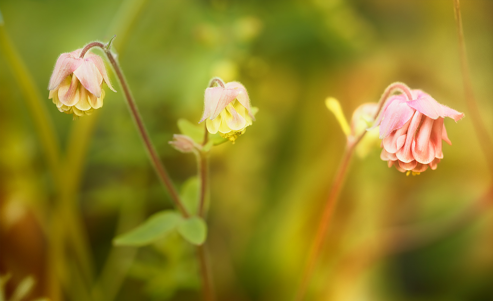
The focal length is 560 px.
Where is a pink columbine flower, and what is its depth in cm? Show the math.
Pixel: (413, 131)
Opposite edges: (403, 171), (423, 92)
Span in pixels = sqrt((423 - 403)^2 + (171 - 92)^2) = 81 px
Physical span: about 3.2 cm
Distance from the camera = focal length * physical span / span in pixels = 560 * 3.2 / 81 = 22.1 cm
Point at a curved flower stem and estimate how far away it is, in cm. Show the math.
Pixel: (141, 129)
Opposite edges: (98, 41), (185, 216)
Span in pixels = sqrt((185 - 98)^2 + (216 - 41)^2) = 195 px
Physical span: about 8.4 cm
Distance from the camera = focal length * physical span / span in pixels = 560 * 8.4 / 195 = 24.1 cm
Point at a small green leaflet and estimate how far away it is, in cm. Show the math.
Pixel: (150, 229)
Opposite edges: (115, 245), (180, 215)
Span in pixels = sqrt((180 - 115)^2 + (245 - 215)^2) = 72 px
Physical span: about 3.3 cm
Distance from the camera = focal length * physical span / span in pixels = 560 * 3.3 / 72 = 25.7 cm
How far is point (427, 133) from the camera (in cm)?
21.6
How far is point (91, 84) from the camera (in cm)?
21.1
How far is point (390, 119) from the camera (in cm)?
21.7
